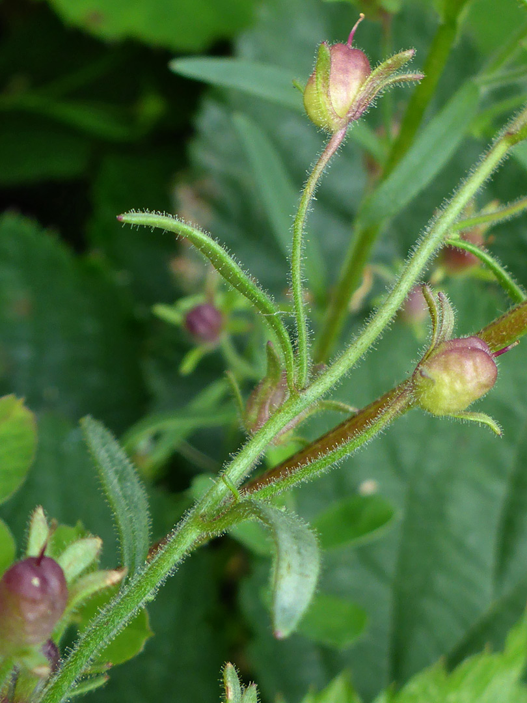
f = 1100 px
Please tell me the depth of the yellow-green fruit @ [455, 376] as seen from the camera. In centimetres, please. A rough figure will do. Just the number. 6
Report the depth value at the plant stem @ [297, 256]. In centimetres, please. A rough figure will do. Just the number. 7
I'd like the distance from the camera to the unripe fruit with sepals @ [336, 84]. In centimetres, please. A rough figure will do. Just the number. 7
